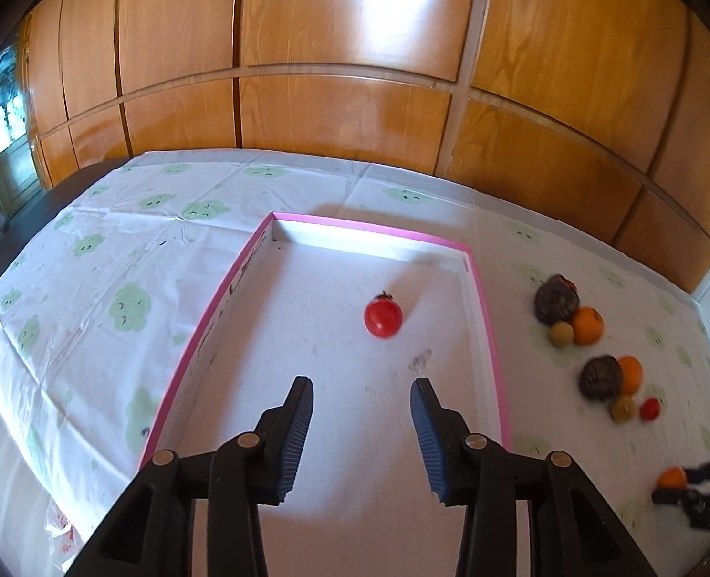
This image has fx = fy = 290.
Distance to the surface at (x=319, y=162) exceeds distance to the surface at (x=302, y=208) by how much?
Answer:
roughly 4.1 inches
Is the surface at (x=564, y=114) less than 25 inches from the camera?
Answer:
yes
camera to the surface at (x=332, y=203) distance pls
Answer:
roughly 13.5 inches
whats closer to the camera the surface at (x=264, y=261) or the surface at (x=346, y=139)
Answer:
the surface at (x=264, y=261)
How far off is the surface at (x=348, y=208) from whoever took this picture?
Answer:
roughly 13.3 inches
I'd like to know the distance between the surface at (x=302, y=208) and the surface at (x=564, y=114).
Answer:
roughly 16.9 inches
